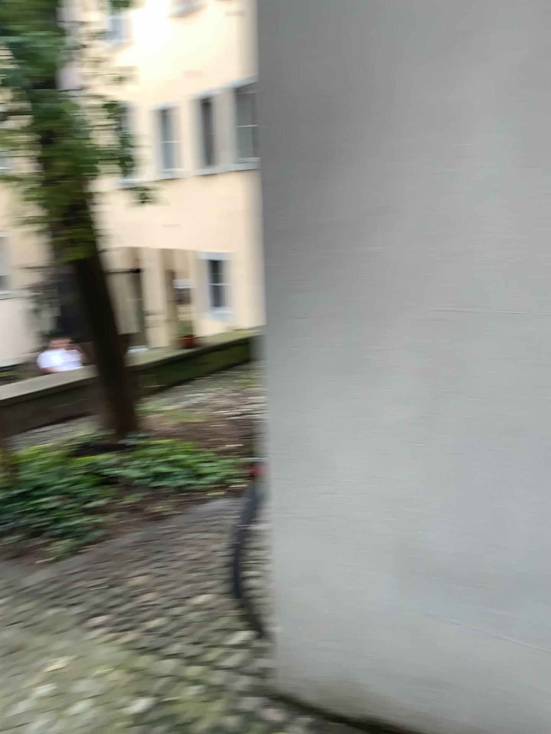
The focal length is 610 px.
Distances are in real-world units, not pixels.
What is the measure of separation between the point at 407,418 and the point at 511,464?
27cm

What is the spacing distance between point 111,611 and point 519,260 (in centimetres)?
229

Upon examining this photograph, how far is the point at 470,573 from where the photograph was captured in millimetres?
1578

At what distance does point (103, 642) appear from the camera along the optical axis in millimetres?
2480

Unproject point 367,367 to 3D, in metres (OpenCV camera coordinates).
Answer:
(0.24, 0.02, 1.60)

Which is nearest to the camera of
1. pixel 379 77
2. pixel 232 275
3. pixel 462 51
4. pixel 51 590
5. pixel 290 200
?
pixel 462 51

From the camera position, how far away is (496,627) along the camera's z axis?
1.58m

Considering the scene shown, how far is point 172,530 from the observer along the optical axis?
3562mm

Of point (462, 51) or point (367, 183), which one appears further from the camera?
point (367, 183)

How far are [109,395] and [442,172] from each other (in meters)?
3.99

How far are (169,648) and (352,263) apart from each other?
172 cm

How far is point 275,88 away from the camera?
1.54m

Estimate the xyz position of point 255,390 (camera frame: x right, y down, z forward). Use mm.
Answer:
(-55, 91, 1793)

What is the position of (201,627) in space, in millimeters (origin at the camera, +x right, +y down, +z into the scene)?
(-301, 1103, 2512)

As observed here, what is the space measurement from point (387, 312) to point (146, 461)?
11.1 feet

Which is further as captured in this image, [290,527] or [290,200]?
[290,527]

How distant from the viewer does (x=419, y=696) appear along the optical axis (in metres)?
1.74

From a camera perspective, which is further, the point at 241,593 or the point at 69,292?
the point at 69,292

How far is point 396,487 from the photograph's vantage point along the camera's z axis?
1.63m

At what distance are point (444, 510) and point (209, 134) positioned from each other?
1.18 metres

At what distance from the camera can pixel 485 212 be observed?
53.8 inches

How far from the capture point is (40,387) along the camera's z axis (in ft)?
15.2

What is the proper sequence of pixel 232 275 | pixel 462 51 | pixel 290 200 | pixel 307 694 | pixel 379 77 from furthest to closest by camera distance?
1. pixel 307 694
2. pixel 232 275
3. pixel 290 200
4. pixel 379 77
5. pixel 462 51
